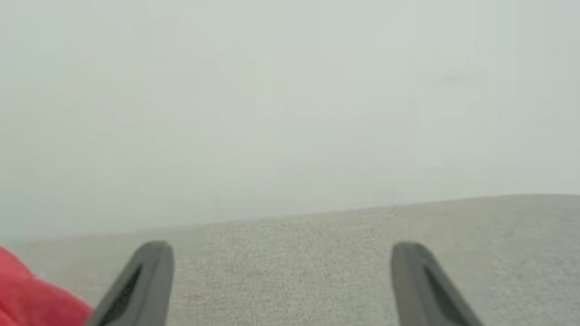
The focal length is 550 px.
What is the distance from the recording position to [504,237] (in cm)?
40.3

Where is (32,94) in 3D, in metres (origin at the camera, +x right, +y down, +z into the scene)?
(-0.268, -0.072, 0.572)

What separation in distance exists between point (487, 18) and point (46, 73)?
0.46 metres

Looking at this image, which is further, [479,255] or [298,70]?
[298,70]

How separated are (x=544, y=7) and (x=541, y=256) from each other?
316 millimetres

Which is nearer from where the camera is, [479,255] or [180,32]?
[479,255]

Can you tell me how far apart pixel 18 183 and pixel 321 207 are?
34.4cm

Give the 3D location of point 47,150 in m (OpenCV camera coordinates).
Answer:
(-0.264, -0.014, 0.592)

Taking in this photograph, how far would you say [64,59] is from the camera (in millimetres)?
563

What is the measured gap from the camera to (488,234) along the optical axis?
1.348 ft

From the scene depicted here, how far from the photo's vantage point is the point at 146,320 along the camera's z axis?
0.09 m

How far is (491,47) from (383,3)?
125mm

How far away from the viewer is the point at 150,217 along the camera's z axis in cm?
62.5

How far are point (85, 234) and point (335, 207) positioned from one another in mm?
295

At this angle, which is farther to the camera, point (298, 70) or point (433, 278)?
point (298, 70)

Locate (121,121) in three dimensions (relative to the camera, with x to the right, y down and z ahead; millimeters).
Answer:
(-180, -44, 588)

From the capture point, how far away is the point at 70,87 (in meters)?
0.57

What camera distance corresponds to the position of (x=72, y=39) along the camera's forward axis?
558 mm

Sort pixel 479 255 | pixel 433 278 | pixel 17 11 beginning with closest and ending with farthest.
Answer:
pixel 433 278, pixel 479 255, pixel 17 11

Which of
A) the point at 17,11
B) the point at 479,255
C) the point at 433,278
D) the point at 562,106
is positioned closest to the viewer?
the point at 433,278

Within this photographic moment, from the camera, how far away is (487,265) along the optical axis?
36.6 centimetres

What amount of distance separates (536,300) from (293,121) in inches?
13.26

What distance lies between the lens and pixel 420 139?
621 millimetres
